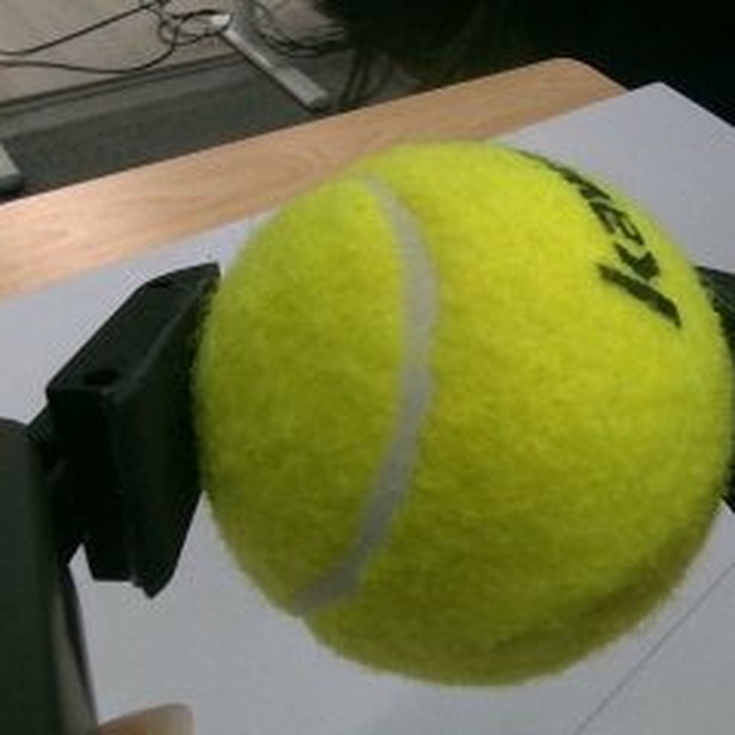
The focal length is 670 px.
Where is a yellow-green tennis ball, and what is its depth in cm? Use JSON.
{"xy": [470, 430], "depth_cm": 6.5}
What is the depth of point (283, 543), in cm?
7.7
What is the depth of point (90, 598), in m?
0.236
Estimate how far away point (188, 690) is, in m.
0.222
